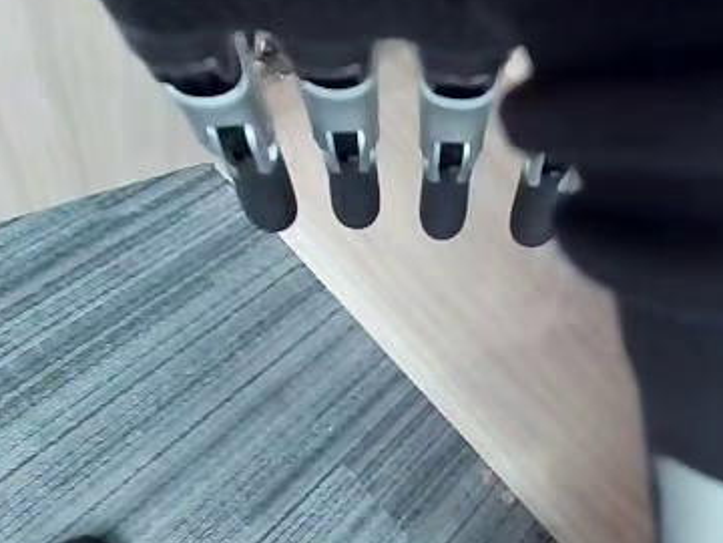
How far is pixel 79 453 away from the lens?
52.7cm

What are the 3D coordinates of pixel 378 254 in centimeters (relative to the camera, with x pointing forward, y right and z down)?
(62.0, 1.8, -1.7)

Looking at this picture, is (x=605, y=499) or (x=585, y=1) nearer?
(x=585, y=1)

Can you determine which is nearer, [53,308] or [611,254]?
[611,254]

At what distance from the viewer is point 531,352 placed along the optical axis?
0.627 meters

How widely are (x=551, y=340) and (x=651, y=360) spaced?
61.3cm

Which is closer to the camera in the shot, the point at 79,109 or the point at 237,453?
the point at 79,109

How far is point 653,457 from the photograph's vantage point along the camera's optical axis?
0.060 metres

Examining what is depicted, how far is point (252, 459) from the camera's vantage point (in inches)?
22.09

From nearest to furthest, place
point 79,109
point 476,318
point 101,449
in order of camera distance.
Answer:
1. point 79,109
2. point 101,449
3. point 476,318

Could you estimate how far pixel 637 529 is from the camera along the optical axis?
583 millimetres

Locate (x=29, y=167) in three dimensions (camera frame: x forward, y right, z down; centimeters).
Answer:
(48.7, -23.7, -7.2)

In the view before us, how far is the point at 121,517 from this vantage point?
0.515m

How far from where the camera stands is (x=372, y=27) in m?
0.070

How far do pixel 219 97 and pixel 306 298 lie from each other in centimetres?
52.8

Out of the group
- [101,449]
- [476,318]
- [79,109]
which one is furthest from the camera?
[476,318]

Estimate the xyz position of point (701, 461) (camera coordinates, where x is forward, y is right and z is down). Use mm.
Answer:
(53, 33, 18)

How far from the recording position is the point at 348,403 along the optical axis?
1.995ft

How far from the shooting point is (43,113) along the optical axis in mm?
440

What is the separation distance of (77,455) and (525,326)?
436 millimetres

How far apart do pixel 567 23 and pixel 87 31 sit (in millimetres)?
401

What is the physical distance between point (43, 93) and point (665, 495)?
44.7 centimetres

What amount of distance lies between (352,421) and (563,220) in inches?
22.20
